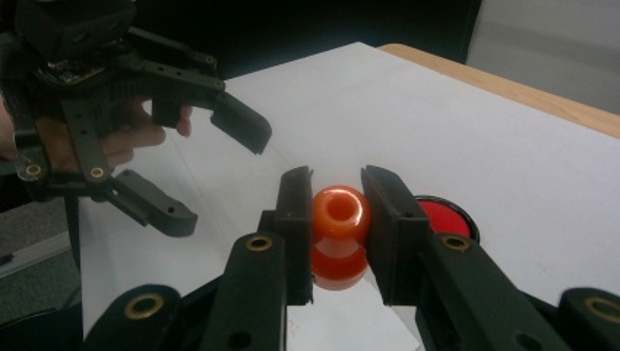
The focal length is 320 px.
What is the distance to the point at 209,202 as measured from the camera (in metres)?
0.299

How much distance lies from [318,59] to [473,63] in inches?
54.67

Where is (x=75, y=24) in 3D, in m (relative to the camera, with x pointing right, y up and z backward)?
(-0.097, 0.063, -0.131)

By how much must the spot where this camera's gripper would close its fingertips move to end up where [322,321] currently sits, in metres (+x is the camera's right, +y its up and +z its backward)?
(0.000, -0.088, -0.093)

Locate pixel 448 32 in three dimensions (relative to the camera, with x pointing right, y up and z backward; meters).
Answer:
(0.572, 0.585, -1.302)

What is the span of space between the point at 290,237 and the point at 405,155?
28.2 cm

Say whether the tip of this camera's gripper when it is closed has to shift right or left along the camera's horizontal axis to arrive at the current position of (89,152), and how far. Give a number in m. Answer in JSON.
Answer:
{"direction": "left", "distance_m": 0.109}

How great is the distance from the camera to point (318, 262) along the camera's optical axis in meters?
0.095

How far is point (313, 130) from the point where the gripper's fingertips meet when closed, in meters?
0.275

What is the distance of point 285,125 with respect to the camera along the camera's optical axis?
0.395 m

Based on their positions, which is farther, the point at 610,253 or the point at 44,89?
the point at 610,253

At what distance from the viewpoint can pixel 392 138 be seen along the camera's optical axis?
35.9cm

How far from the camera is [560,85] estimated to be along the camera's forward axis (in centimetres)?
137.7

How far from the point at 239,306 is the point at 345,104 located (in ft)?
1.298

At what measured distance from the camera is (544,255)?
231mm

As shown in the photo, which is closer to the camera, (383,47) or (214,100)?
(214,100)

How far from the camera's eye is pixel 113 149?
211 millimetres

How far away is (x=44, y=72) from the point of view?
0.148 meters

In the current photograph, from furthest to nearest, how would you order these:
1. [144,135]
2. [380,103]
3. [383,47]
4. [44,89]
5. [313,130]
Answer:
1. [383,47]
2. [380,103]
3. [313,130]
4. [144,135]
5. [44,89]

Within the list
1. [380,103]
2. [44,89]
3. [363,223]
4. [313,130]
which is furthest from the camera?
[380,103]

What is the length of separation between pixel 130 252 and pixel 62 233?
1.250 m

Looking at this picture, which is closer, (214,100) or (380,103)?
(214,100)

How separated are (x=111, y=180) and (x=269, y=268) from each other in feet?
0.387

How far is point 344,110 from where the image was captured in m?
0.412

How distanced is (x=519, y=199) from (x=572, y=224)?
0.130ft

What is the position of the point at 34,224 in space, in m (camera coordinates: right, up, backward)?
(-1.087, -0.196, -1.246)

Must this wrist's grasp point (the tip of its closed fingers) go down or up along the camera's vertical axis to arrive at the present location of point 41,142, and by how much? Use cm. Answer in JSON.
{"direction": "up", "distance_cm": 2.1}
